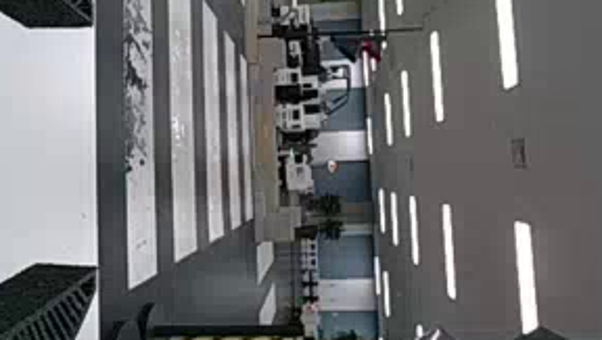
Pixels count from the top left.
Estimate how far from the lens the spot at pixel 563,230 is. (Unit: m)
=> Approximately 3.35m
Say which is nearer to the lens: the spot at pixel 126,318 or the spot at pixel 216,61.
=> The spot at pixel 126,318
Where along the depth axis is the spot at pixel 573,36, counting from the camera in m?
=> Approximately 3.06m
